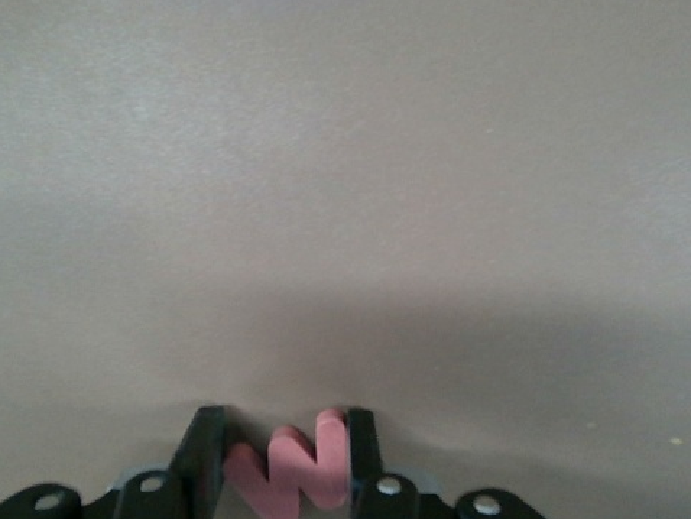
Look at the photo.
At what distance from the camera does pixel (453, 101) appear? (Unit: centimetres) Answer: 15.3 centimetres
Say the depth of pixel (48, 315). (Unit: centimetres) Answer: 15.8 centimetres
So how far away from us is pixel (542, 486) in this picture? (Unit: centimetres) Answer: 15.9 centimetres
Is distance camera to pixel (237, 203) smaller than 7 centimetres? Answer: no
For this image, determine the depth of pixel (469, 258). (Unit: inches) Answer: 6.1 inches
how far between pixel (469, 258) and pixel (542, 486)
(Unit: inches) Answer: 2.6 inches
